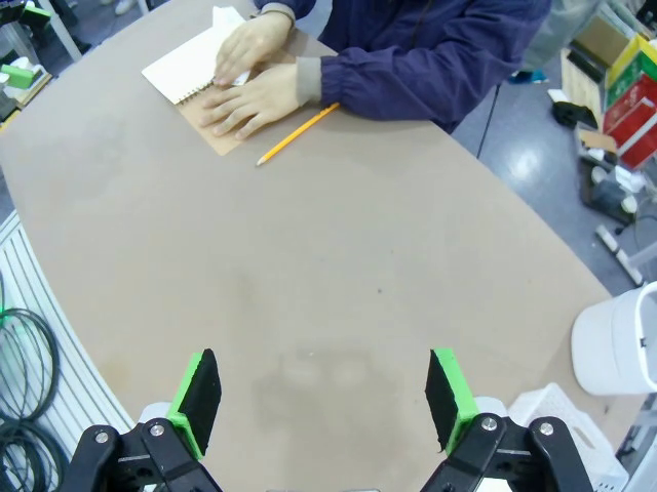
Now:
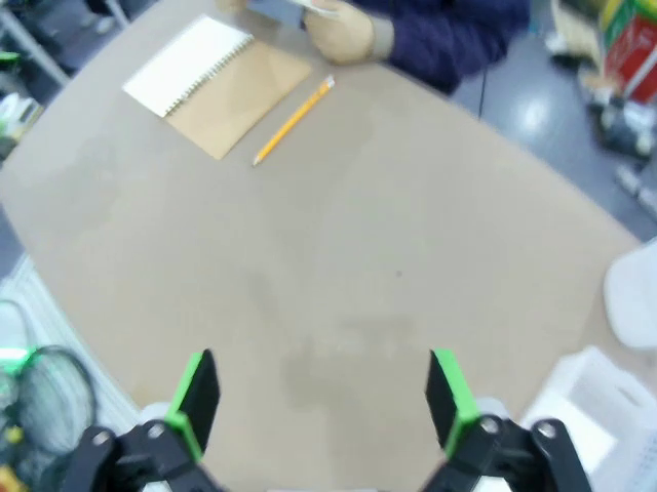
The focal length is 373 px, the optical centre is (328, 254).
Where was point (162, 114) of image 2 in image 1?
[175, 101]
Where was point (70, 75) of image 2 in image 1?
[82, 50]
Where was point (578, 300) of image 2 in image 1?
[545, 341]
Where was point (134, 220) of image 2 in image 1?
[132, 201]
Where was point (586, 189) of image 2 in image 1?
[567, 240]
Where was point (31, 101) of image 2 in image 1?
[39, 68]
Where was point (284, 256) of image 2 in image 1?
[273, 259]
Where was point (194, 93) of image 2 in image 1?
[209, 88]
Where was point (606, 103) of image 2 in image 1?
[599, 158]
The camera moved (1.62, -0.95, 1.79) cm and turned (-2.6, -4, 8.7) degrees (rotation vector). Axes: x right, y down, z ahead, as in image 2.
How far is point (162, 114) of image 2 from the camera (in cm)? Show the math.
Match in image 1: (175, 101)
Lens distortion: too large to triangulate
Depth by eye: about 52.8 cm
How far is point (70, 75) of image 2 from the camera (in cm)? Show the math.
Match in image 1: (82, 50)
Lens distortion: too large to triangulate
Depth by eye: about 181.7 cm
